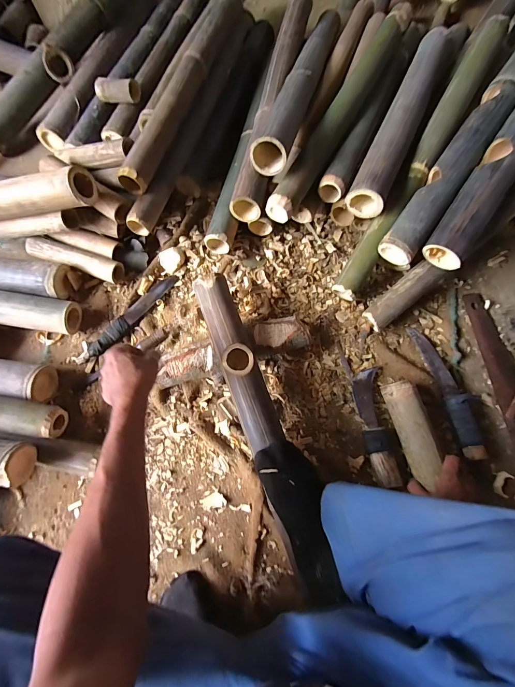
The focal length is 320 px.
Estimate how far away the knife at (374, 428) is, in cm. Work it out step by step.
Edges: (362, 371), (390, 489)
Real size across the view ≈ 24.8 cm
Size in the image = √((390 − 362)² + (489 − 371)²) = 121 px
Depth = focal length × real size / size in the image = 320 × 24.8 / 121 = 65.6 cm
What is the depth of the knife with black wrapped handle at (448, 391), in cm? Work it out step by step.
Edges: (414, 328), (476, 461)
Real size across the view ≈ 30.9 cm
Size in the image = √((476 − 414)² + (461 − 328)²) = 147 px
Depth = focal length × real size / size in the image = 320 × 30.9 / 147 = 67.3 cm
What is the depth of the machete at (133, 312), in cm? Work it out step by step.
Edges: (88, 355), (177, 278)
Real size across the view ≈ 27.1 cm
Size in the image = √((177 − 88)² + (355 − 278)²) = 118 px
Depth = focal length × real size / size in the image = 320 × 27.1 / 118 = 73.5 cm
